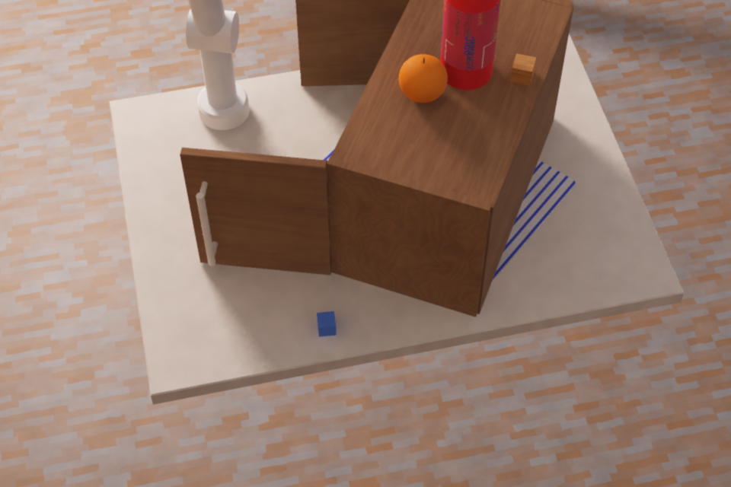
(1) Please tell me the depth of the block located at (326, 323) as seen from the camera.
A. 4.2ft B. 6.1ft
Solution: B
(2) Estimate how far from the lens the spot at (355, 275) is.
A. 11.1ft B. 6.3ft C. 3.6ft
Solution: B
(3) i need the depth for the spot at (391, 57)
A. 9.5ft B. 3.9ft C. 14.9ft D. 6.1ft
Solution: D
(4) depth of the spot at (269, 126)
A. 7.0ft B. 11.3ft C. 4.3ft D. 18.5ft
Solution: A
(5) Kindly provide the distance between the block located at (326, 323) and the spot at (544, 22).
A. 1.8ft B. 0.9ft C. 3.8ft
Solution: A
